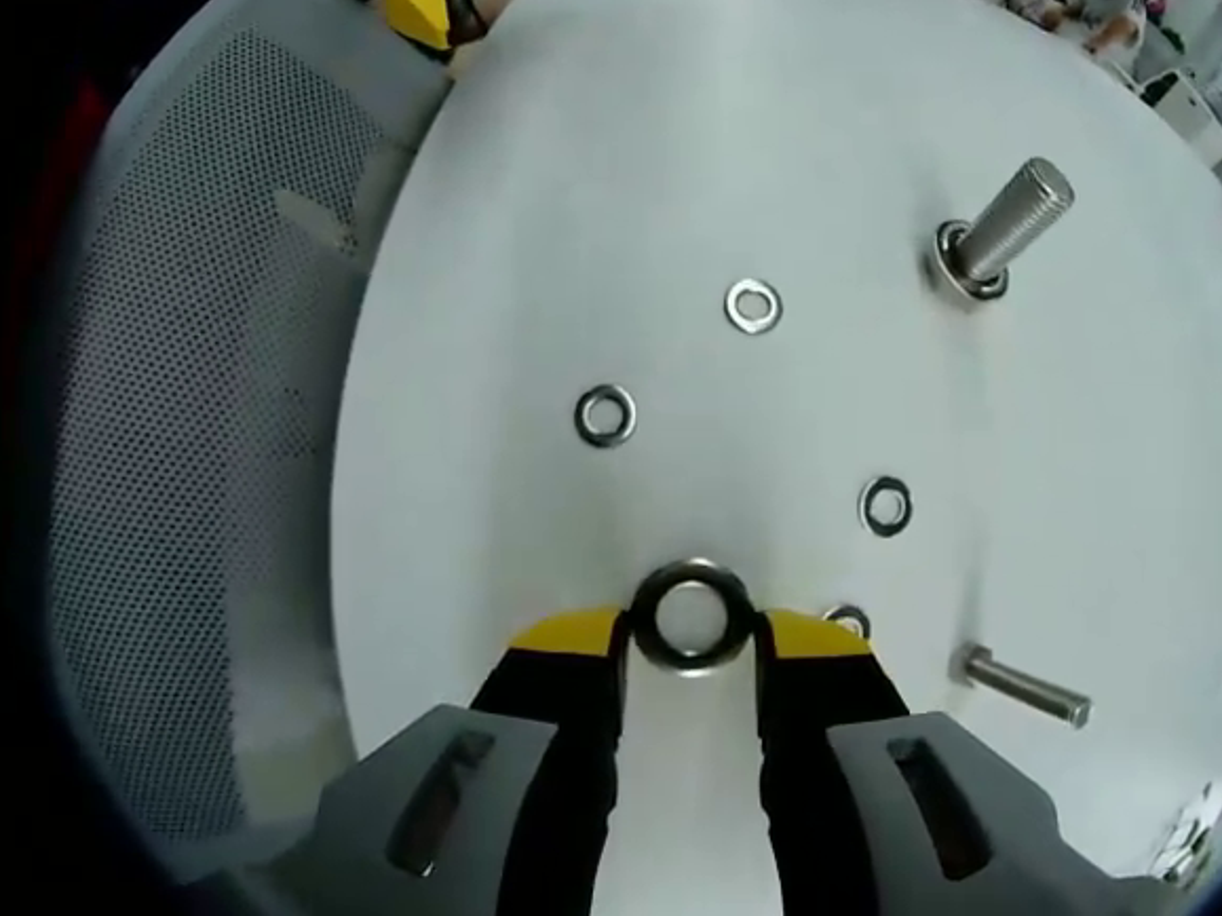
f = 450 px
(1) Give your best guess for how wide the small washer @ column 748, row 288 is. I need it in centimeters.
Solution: approx. 1.9 centimeters
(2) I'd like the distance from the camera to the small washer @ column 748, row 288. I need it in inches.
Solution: approx. 5.7 inches
